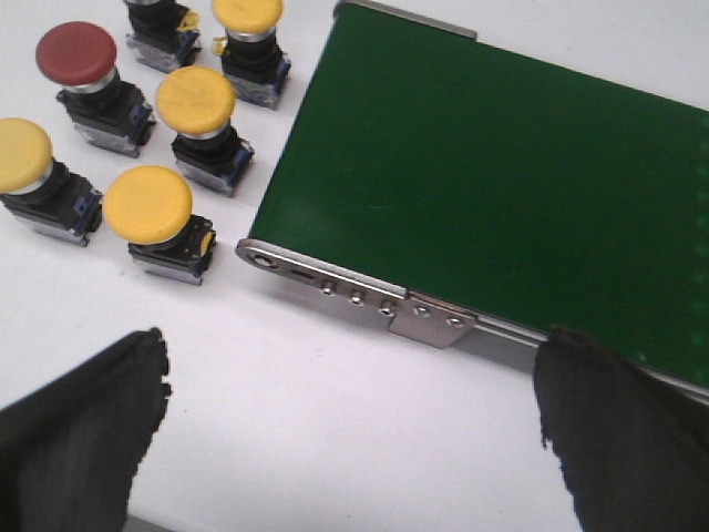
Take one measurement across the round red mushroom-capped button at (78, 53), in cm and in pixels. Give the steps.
Real size ≈ 3.7 cm
Opposite edges: (36, 53), (115, 53)
Size in pixels = 115 − 36 = 79 px
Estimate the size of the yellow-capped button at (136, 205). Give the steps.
Real size ≈ 3.7 cm
Opposite edges: (104, 205), (191, 205)
Size in pixels = 191 − 104 = 87 px
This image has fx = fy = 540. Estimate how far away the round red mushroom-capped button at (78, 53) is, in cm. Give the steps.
Depth = focal length × real size ÷ size in pixels = 540 × 3.7 ÷ 79 = 25.3 cm
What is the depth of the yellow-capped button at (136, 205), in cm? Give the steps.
Depth = focal length × real size ÷ size in pixels = 540 × 3.7 ÷ 87 = 23.0 cm
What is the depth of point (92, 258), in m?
0.310
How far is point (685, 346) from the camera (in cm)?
24.5
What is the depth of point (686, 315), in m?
0.251
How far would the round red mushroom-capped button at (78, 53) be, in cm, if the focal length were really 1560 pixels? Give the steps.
Depth = focal length × real size ÷ size in pixels = 1560 × 3.7 ÷ 79 = 73.1 cm
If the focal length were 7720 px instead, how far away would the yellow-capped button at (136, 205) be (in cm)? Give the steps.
Depth = focal length × real size ÷ size in pixels = 7720 × 3.7 ÷ 87 = 328.3 cm
